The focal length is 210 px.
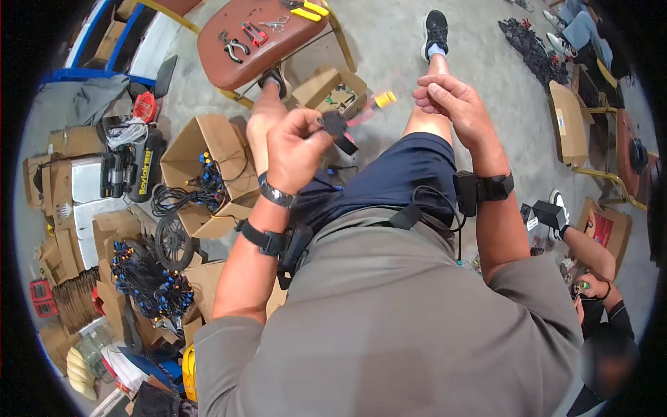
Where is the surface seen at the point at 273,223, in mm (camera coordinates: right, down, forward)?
(-88, 15, 281)

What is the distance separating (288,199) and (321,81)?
2.115 feet

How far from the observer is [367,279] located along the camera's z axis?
0.703 ft

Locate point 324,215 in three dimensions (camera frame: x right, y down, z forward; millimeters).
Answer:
(-29, 6, 435)

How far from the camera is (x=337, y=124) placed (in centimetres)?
24.4

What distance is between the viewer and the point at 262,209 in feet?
0.906

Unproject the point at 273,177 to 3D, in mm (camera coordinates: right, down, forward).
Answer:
(-84, -45, 265)

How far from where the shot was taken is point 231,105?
912 millimetres

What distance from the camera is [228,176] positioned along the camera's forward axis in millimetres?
645

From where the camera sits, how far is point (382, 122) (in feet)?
2.653

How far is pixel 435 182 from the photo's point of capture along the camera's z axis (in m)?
0.403

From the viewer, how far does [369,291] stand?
7.69 inches

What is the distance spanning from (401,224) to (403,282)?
148mm

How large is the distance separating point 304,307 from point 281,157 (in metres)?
0.177

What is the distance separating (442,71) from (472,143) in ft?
1.663

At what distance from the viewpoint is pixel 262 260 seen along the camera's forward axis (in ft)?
0.937
